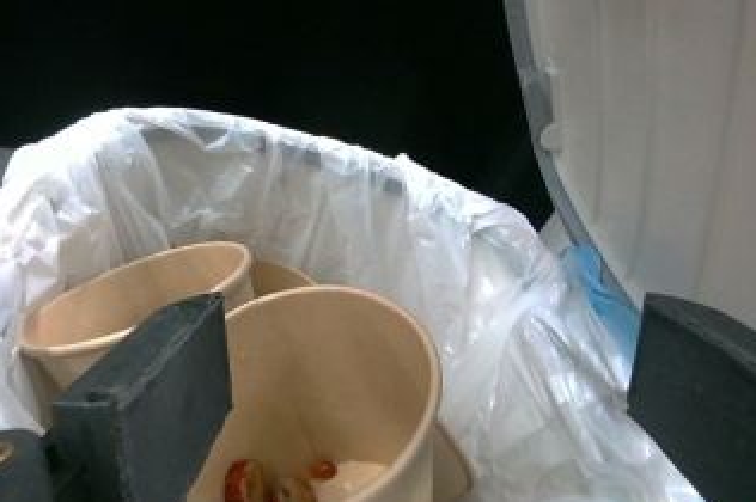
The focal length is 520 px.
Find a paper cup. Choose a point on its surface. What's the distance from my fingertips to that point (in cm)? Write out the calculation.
Where the fingertips would meet: at (427, 316), depth ≈ 11.2 cm
Paper cup: at (89, 316), depth ≈ 17.0 cm
Forward = object depth - fingertip depth = 17.0 - 11.2 = 5.8 cm
Right of the fingertips ≈ -10.6 cm
Down from the fingertips ≈ 0.3 cm
Straight-line distance = sqrt(forward^2 + right^2 + down^2) = sqrt(5.8^2 + (-10.6)^2 + 0.3^2) = 12.1 cm
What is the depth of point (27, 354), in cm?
14.3
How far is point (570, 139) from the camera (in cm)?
21.6
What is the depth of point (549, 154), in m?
0.234
